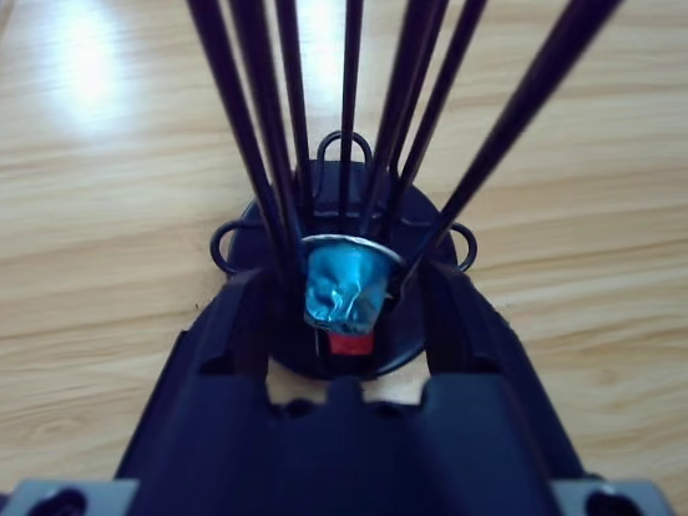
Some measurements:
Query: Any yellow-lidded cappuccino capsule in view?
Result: No.
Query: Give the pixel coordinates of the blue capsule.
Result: [345, 283]
